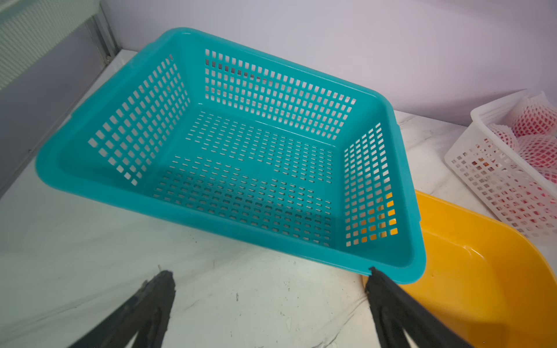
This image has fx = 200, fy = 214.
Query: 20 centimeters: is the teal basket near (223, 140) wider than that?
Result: Yes
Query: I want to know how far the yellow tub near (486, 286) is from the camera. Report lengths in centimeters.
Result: Approx. 29 centimeters
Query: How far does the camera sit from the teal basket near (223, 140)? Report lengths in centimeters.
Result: Approx. 33 centimeters
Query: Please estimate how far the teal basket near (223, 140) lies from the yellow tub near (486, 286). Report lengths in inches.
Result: Approx. 18 inches
